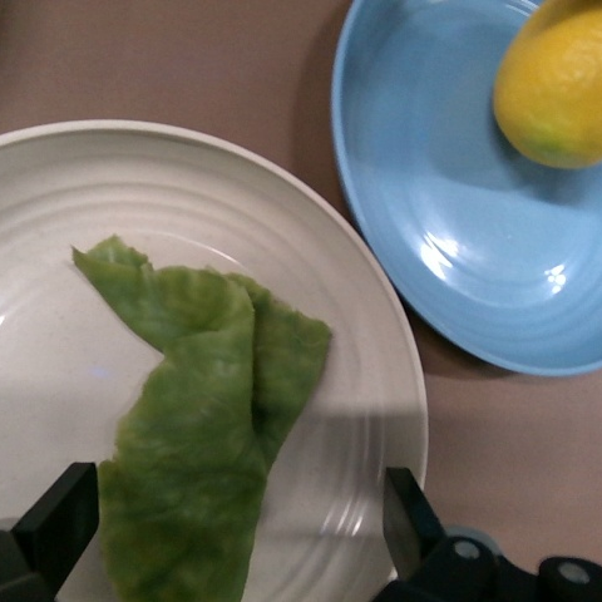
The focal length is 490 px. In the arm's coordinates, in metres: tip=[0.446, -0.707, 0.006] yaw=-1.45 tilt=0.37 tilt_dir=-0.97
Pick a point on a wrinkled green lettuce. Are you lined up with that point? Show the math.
Wrinkled green lettuce: pixel (206, 429)
Spot straight below the gripper: (241, 490)
Gap right in the picture ≈ -0.015 m
Gap up in the picture ≈ 0.024 m
Picture right, in the arm's axes = (cos(yaw), sin(yaw)) = (cos(-1.45), sin(-1.45)) = (0.121, -0.993)
Picture up, in the arm's axes = (-sin(yaw), cos(yaw)) = (0.993, 0.121)
Move = gap right × picture right + gap up × picture up = -0.015 × (0.121, -0.993) + 0.024 × (0.993, 0.121) = (0.022, 0.018) m
New position = tip + move = (0.446, -0.707) + (0.022, 0.018) = (0.468, -0.689) m
Distance to move = √(0.022² + 0.018²) = 0.028 m
Lined up (within 0.02 m)? 0.028 ≥ 0.02, so no
